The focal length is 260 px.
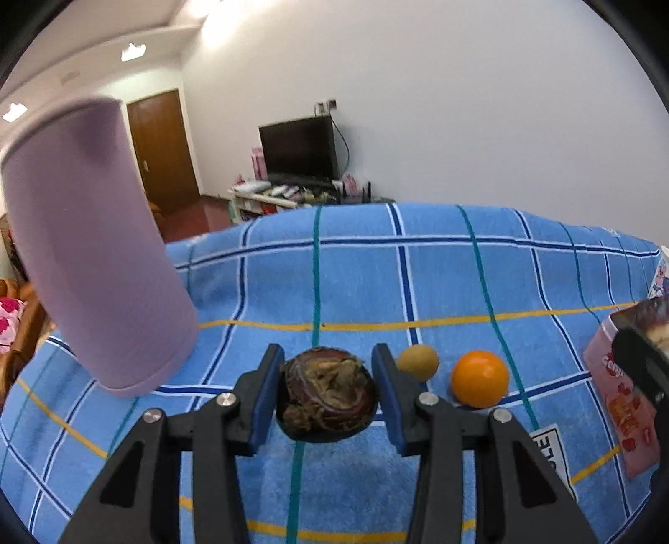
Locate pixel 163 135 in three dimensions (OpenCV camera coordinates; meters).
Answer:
(-2.561, -2.347, 2.854)

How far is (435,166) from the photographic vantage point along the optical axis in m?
1.17

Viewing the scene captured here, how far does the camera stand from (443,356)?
0.18 m

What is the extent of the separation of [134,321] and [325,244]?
0.18m

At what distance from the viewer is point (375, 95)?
1152mm

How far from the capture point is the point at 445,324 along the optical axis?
19.9 cm

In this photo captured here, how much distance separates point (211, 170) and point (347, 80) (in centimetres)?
264.7

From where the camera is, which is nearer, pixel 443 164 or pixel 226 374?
pixel 226 374

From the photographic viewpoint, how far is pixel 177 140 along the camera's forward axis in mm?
3064

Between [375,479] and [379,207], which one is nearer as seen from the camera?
[375,479]

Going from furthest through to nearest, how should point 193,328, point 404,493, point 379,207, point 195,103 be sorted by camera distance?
1. point 195,103
2. point 379,207
3. point 193,328
4. point 404,493

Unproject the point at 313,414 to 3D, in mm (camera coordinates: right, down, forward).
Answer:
(-5, 48, 87)

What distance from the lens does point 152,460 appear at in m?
0.04

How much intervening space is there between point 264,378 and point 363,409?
0.04 metres

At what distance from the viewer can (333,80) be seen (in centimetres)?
125.8

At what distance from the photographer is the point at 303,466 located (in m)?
0.12

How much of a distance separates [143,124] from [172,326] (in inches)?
170.90

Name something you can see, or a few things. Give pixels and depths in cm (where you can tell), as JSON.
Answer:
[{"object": "pink tin", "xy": [618, 402]}, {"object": "lilac cylinder", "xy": [92, 251]}, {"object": "small tan fruit", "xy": [417, 362], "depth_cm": 15.7}]
